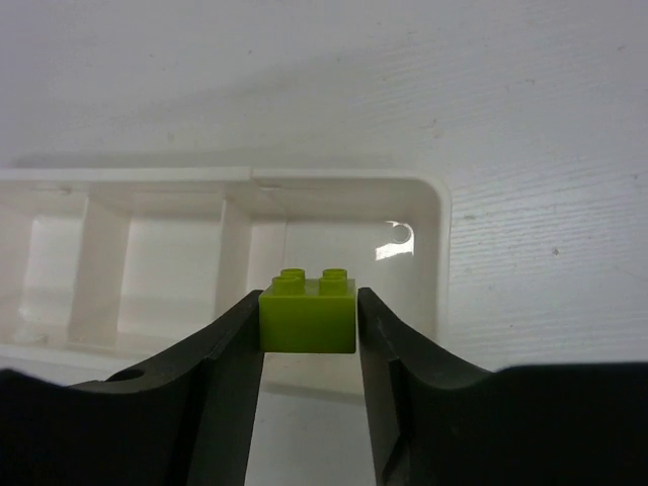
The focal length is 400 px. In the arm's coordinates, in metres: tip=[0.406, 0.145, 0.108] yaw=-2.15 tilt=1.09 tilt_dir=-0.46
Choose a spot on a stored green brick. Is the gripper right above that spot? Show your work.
Stored green brick: at (307, 314)
Going straight down, the gripper lands at: (311, 297)
Error right in the image ≈ 0.004 m
Error up in the image ≈ -0.007 m
Image right, in the arm's axes = (cos(yaw), sin(yaw)) = (cos(-2.15), sin(-2.15)) = (-0.547, -0.837)
Image up, in the arm's axes = (-sin(yaw), cos(yaw)) = (0.837, -0.547)
Move = error right × image right + error up × image up = 0.004 × (-0.547, -0.837) + (-0.007) × (0.837, -0.547) = (-0.008, 0.000) m
New position = tip + move = (0.406, 0.145) + (-0.008, 0.000) = (0.398, 0.145) m
Distance to move = √((-0.008)² + 0.000²) = 0.008 m
Lined up (within 0.02 m)? 0.008 < 0.02, so yes
